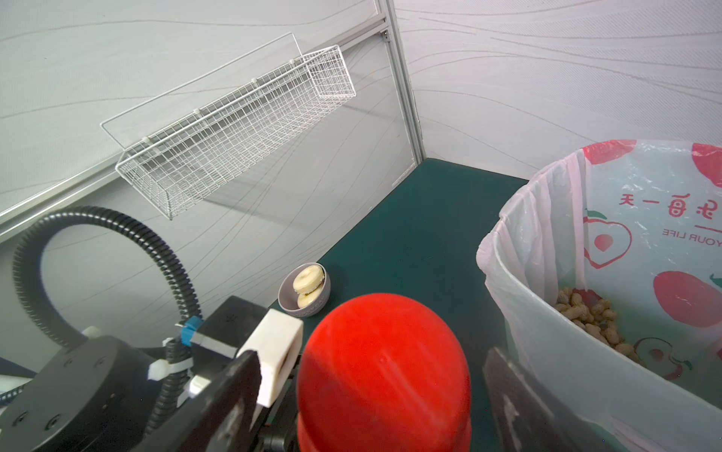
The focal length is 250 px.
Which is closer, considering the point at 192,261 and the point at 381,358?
the point at 381,358

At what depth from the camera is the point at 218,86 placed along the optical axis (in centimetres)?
48.0

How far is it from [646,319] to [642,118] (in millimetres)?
349

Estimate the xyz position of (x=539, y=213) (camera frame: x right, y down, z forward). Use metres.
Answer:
(0.177, -0.006, 0.265)

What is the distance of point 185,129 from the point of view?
41.9 cm

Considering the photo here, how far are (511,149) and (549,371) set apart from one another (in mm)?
570

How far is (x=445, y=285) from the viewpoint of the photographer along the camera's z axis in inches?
20.30

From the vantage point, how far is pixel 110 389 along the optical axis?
139 millimetres

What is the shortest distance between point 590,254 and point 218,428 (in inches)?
15.47

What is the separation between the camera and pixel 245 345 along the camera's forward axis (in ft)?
0.406

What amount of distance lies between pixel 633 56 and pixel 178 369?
66.7cm

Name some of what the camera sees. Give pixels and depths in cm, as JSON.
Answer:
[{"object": "red lid", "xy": [385, 368], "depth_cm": 8.9}]

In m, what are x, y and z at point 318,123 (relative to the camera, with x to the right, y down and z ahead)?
(-0.129, -0.226, 0.638)

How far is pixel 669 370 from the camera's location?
271 millimetres

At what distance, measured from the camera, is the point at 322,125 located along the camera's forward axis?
64.7 cm

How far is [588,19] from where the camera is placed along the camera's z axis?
1.345 ft

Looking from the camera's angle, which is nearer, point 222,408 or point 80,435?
point 222,408
